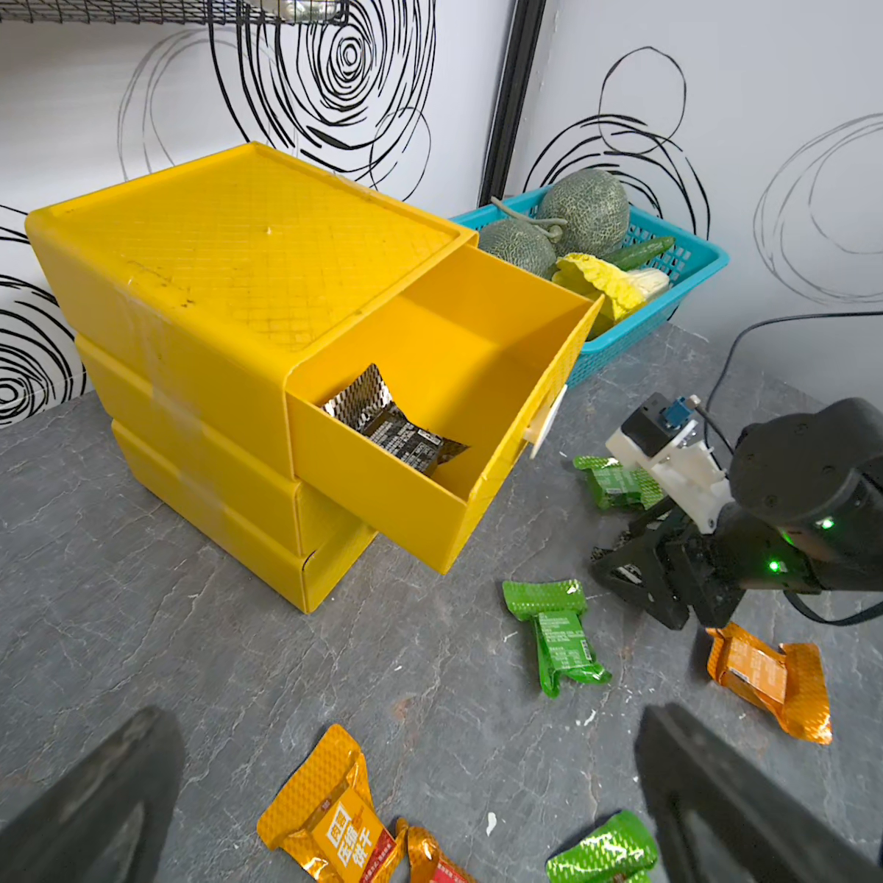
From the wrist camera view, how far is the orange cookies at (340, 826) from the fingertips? approx 24.7 cm
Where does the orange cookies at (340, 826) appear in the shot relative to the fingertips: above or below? below
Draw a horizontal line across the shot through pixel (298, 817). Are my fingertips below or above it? above
